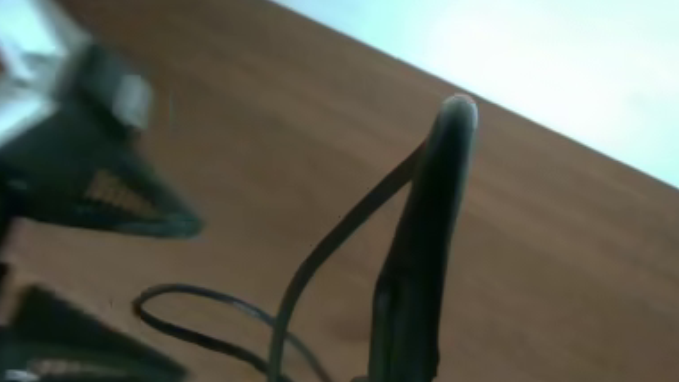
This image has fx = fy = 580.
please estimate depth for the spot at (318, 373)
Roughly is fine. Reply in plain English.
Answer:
That's 54 cm.
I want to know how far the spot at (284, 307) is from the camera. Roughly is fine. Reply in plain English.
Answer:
It's 57 cm away.
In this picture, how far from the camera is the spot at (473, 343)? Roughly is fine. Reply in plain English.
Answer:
Looks like 55 cm.
